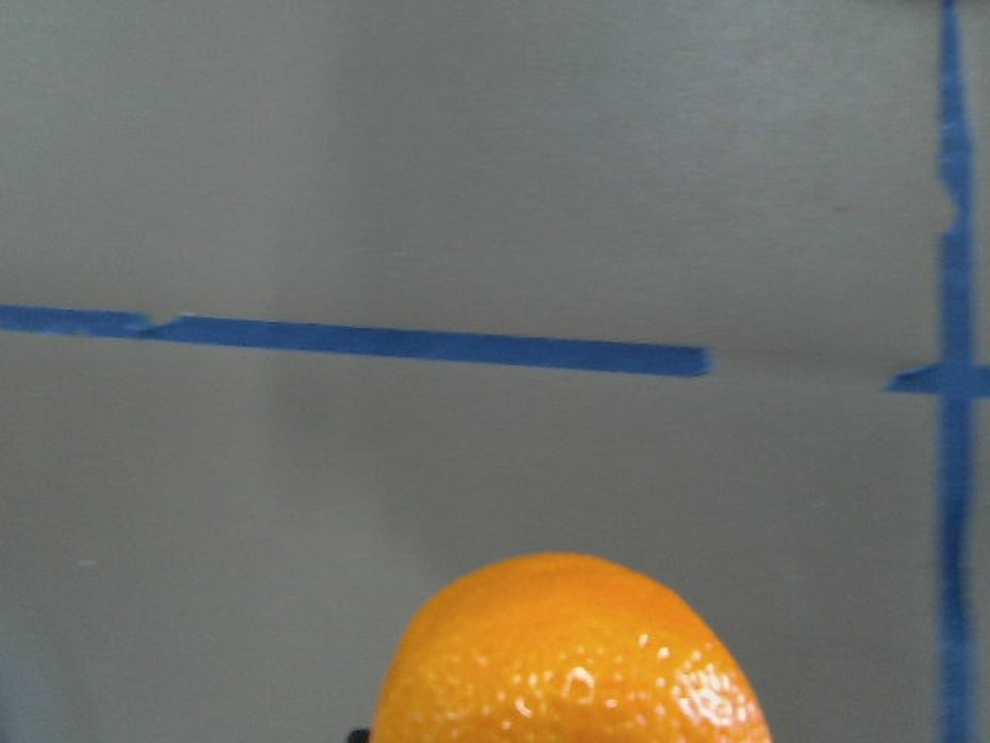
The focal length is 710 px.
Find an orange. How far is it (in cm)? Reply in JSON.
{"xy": [542, 649], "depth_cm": 13.1}
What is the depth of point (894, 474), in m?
0.218
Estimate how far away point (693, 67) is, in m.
0.238
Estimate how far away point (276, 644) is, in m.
0.243
